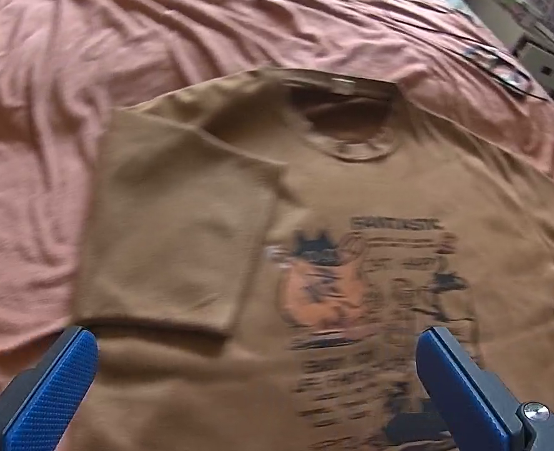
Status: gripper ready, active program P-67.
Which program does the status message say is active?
P-67
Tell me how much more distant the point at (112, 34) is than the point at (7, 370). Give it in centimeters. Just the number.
19.9
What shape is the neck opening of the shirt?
Rounded, like a crew neck
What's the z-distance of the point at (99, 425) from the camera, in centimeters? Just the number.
20.6
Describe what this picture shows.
A brown T-shirt with a dark and orange graphic lies on a wrinkled pink cloth with one sleeve folded inward, and two blue gripper fingers are visible at the bottom corners.
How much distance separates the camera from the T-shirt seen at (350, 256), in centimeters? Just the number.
34.0
